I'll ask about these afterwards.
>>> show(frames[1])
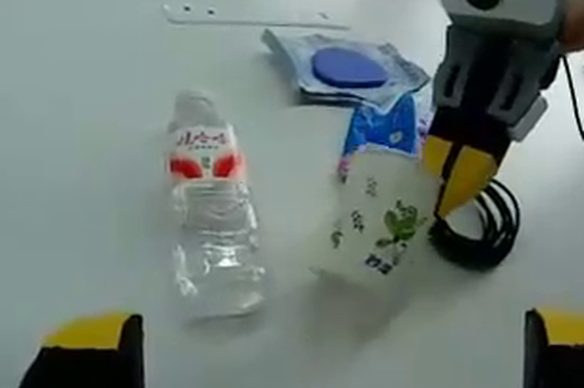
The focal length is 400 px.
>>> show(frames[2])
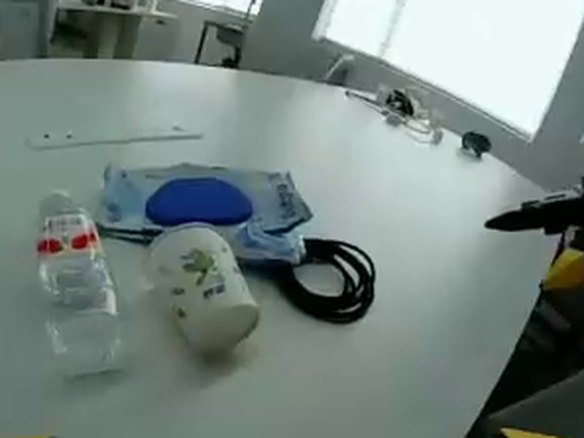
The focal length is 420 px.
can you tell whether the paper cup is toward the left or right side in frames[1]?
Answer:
Right.
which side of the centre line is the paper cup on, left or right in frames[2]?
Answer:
Left.
